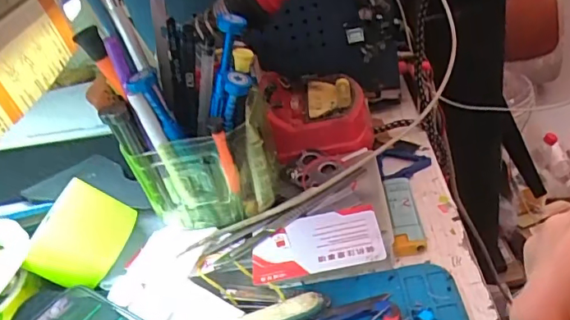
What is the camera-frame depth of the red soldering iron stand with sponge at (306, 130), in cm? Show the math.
Edge pixels: (267, 118), (371, 118)
Actual span across the line of sight ≈ 9.0 cm
Span in the image = 371 − 267 = 104 px
Focal length ≈ 510 px
Distance = focal length × actual span ÷ span in the image = 510 × 9.0 ÷ 104 = 44.1 cm
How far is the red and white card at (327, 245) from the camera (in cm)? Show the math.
Edge pixels: (251, 261), (382, 232)
Actual span across the line of sight ≈ 8.8 cm
Span in the image = √((382 − 251)² + (261 − 232)²) = 134 px
Distance = focal length × actual span ÷ span in the image = 510 × 8.8 ÷ 134 = 33.5 cm
